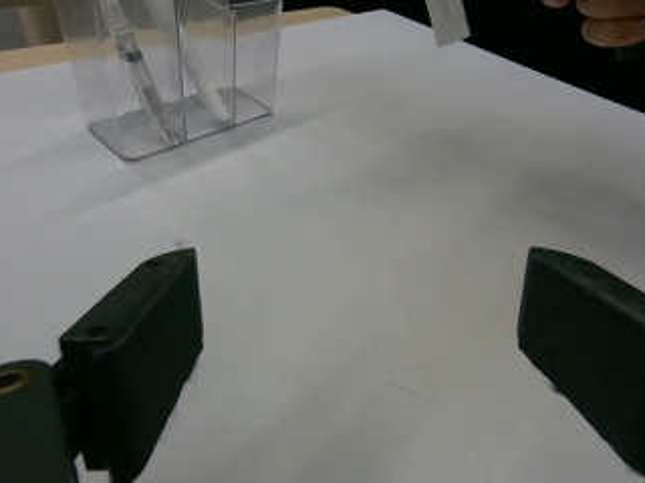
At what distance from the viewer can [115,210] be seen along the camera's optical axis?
24.4cm

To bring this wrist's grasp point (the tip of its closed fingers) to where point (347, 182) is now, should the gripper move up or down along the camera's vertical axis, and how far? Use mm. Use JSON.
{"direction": "up", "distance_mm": 47}

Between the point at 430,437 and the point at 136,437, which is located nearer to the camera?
the point at 136,437

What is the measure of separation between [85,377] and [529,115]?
44.6 cm

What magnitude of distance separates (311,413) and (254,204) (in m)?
0.134

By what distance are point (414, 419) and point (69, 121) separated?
0.963 ft

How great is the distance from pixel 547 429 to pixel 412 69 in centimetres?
38.5

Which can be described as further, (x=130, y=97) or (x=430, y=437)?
(x=130, y=97)

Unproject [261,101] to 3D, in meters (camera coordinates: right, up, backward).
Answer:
(-0.047, 0.107, -0.332)

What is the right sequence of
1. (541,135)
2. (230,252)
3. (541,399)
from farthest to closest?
(541,135) → (230,252) → (541,399)

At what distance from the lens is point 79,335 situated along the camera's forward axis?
64 millimetres

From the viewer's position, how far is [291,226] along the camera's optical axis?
0.255 metres

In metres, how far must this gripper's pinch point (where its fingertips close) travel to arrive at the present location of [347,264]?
0.126

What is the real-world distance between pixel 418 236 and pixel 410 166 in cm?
7.9

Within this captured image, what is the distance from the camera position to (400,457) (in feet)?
0.544

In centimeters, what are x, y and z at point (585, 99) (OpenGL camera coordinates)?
(28.5, 15.4, -46.8)

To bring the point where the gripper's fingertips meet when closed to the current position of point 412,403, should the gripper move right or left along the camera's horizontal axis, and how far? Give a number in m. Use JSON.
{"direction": "right", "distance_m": 0.026}

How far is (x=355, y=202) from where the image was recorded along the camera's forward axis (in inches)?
11.01

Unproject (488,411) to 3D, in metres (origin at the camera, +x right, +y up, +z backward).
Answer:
(0.071, -0.073, -0.185)

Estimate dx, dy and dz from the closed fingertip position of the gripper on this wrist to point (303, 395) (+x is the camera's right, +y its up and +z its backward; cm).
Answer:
(-1.9, -5.7, -6.7)

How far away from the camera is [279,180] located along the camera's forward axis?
0.941 feet

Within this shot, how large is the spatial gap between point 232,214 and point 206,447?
13.4cm

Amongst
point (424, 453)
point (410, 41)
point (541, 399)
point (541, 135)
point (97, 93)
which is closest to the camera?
point (424, 453)

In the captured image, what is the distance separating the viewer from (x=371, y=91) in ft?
1.345

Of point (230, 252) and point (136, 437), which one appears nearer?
point (136, 437)

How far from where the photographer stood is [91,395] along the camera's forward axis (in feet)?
0.210

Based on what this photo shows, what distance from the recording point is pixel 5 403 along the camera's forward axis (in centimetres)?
5.6
